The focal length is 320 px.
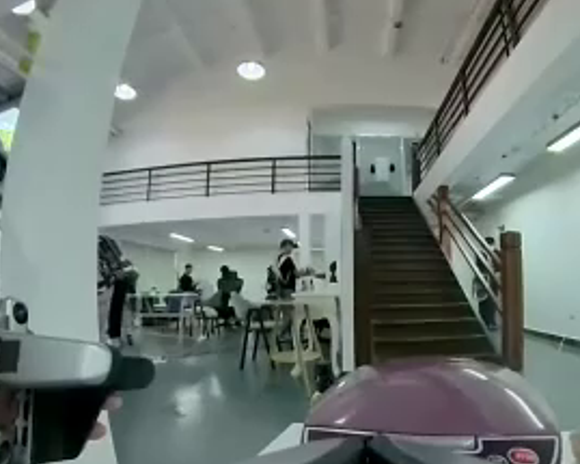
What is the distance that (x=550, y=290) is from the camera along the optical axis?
3326mm

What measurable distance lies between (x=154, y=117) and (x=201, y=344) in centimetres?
599.5

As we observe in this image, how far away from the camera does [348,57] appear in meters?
7.455

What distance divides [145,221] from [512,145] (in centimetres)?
743.8

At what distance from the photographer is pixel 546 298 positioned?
11.132ft

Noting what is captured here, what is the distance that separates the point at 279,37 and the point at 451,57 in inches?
157.47

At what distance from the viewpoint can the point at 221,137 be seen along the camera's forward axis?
779.3 cm

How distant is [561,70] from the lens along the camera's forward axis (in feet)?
5.739

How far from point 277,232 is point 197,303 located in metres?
2.562

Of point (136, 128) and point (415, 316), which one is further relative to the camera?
point (136, 128)

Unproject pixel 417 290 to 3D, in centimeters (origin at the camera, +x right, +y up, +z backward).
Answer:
(147.5, -67.0, -356.0)

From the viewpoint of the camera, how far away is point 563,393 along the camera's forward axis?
1.575 meters

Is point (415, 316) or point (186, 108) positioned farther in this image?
point (186, 108)

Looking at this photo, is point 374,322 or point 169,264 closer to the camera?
point 374,322

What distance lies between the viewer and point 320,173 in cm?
723.7

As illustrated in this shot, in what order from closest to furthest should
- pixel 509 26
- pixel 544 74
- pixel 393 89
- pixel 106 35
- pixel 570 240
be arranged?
pixel 106 35
pixel 544 74
pixel 509 26
pixel 570 240
pixel 393 89

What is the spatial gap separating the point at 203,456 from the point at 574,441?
69.67 inches

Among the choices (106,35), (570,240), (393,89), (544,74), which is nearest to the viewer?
(106,35)

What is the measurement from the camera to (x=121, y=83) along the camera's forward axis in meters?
7.687

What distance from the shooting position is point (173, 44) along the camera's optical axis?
283.61 inches

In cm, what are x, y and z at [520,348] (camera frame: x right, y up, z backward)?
(197.4, -99.0, -223.2)

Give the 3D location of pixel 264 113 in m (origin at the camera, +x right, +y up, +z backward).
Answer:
(-0.657, 2.770, -7.704)

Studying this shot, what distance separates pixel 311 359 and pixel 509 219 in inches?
163.33
